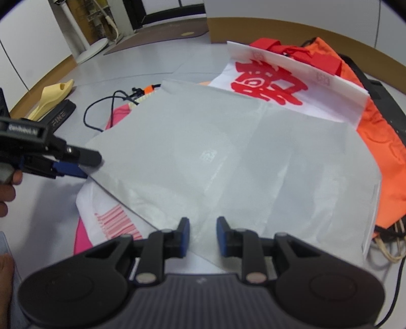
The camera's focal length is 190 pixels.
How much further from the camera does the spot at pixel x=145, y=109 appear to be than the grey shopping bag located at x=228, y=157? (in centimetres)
6.4 centimeters
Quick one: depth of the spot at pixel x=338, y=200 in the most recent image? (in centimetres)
12.9 centimeters
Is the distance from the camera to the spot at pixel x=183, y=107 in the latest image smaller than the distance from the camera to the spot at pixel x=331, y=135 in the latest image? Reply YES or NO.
NO
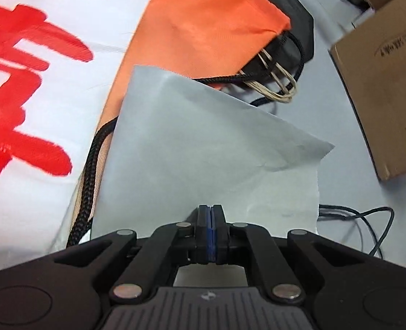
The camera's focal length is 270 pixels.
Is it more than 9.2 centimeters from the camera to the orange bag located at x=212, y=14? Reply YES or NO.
YES
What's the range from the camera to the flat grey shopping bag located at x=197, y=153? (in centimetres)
16.8 centimeters
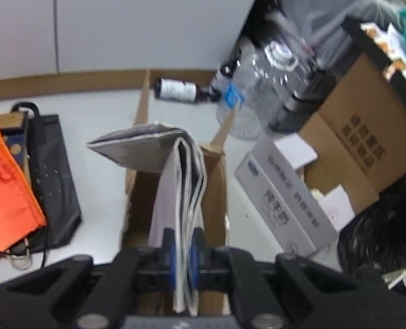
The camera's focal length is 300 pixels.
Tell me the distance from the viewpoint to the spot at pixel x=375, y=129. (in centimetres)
58.5 centimeters
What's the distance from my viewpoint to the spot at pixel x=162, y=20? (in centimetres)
71.4 centimeters
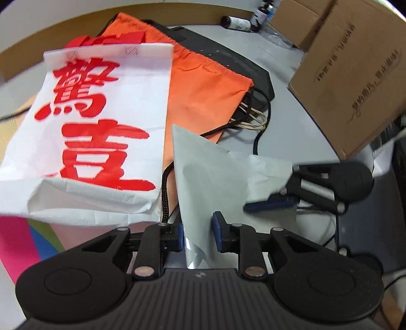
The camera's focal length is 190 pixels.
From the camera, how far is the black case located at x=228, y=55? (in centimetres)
35.3 centimeters
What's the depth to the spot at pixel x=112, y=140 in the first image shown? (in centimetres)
21.3 centimeters
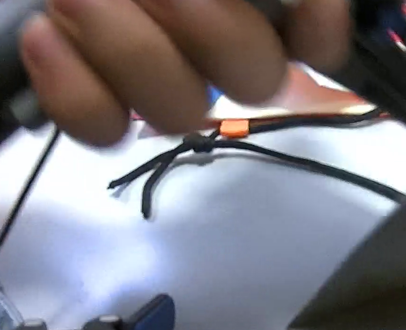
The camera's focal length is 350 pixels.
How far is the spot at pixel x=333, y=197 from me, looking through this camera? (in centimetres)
22.3 centimeters
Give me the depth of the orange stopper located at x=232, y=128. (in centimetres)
26.9 centimeters
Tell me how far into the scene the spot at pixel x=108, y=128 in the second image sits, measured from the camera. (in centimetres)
14.8 centimeters
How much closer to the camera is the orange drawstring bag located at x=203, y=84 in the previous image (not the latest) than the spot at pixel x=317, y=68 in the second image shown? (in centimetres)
5.6 centimeters
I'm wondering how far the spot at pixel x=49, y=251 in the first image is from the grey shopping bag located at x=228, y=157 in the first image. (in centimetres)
24.9 centimeters
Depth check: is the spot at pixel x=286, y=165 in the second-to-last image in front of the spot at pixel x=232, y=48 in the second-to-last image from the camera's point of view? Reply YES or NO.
YES
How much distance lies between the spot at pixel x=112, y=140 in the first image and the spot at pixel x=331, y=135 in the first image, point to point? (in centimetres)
24.9 centimeters
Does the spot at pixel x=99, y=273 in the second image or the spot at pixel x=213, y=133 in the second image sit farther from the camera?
the spot at pixel x=213, y=133 in the second image
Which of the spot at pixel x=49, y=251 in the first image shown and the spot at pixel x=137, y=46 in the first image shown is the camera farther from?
the spot at pixel x=137, y=46 in the first image shown
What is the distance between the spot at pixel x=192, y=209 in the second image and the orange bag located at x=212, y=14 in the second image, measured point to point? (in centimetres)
16.0 centimeters
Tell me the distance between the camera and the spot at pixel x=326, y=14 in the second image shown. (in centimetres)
47.2 centimeters
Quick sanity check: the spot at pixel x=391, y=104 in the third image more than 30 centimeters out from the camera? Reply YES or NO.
YES
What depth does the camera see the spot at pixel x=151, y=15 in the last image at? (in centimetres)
8.5 centimeters
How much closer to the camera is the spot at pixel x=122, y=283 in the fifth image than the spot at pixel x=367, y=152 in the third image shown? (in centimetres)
39.9 centimeters
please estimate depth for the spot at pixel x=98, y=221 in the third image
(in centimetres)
61.8 centimeters
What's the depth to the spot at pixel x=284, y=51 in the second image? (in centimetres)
24.6 centimeters
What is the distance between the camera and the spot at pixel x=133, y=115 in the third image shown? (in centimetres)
81.1 centimeters
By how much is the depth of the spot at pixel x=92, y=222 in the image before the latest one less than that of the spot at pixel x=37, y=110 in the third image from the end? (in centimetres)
51.7 centimeters
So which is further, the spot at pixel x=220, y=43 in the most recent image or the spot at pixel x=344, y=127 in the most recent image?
the spot at pixel x=344, y=127 in the most recent image
